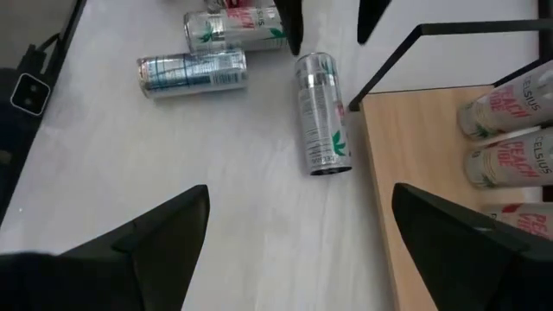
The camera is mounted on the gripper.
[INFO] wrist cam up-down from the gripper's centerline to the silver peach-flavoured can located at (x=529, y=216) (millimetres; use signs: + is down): 104
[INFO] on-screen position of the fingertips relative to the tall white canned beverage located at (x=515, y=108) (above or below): below
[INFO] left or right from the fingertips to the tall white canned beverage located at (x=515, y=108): right
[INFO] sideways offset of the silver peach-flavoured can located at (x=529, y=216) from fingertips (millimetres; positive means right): 253
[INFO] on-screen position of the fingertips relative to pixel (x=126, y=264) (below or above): above
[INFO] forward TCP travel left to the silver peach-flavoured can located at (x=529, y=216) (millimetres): 152
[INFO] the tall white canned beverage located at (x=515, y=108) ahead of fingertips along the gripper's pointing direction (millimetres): 198
